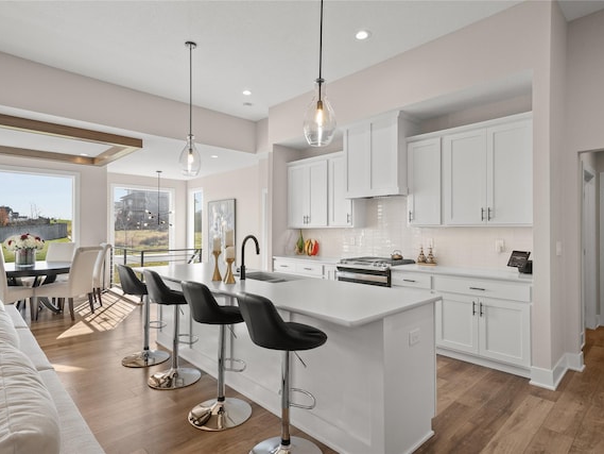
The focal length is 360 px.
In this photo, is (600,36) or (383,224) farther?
(383,224)

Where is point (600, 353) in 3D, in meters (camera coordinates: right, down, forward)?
(3.06, 1.29, 3.73)

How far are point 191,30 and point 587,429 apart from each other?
4.49m

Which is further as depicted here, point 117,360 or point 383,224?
point 383,224

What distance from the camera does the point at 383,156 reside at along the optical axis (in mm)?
4315

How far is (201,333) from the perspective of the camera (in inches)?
133

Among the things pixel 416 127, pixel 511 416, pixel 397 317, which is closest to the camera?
pixel 397 317

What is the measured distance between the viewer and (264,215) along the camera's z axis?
7314mm

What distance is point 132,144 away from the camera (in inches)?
212

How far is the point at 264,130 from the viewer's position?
621cm

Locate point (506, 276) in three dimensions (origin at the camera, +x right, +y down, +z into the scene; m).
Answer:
(1.83, 0.44, 3.25)

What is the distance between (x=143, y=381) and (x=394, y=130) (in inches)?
142

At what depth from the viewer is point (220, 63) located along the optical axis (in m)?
4.20

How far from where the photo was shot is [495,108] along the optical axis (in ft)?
12.7

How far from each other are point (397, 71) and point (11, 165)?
6.78m

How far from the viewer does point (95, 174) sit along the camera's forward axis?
24.0 ft

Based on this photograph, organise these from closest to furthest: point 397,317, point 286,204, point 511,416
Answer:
point 397,317 → point 511,416 → point 286,204

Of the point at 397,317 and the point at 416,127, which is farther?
the point at 416,127

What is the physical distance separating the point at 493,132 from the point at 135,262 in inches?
326

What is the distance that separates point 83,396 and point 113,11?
324 centimetres

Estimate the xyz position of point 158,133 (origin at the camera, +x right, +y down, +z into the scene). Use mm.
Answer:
(-2048, -1336, 5210)

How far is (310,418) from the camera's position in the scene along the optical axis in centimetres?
231

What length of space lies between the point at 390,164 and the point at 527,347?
2.28 m
